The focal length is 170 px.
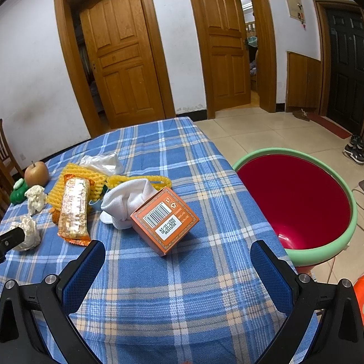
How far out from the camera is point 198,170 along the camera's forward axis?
0.27 m

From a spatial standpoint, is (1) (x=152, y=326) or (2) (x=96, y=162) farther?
(2) (x=96, y=162)

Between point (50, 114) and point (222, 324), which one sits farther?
point (50, 114)

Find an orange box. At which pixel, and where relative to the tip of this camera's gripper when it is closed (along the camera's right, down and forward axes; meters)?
(165,221), offset (-0.013, -0.011, 0.013)

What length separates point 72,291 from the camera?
58 millimetres

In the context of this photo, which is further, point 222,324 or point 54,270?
point 54,270

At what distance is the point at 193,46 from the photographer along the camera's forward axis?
134.8cm

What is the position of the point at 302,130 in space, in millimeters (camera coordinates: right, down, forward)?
(1325, -585, 1513)

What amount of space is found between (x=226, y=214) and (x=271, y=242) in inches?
2.46

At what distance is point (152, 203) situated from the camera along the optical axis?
14.6 centimetres

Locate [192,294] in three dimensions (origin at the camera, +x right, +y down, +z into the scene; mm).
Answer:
(9, 101, 133)

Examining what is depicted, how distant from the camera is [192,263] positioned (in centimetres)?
15.8

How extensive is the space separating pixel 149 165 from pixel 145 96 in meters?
1.85

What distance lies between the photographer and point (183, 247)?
0.570ft

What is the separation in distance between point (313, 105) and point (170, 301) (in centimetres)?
297.7

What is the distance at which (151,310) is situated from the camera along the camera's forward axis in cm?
12.4

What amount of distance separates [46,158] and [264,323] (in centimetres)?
247.0

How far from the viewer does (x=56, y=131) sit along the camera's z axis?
156.2 cm
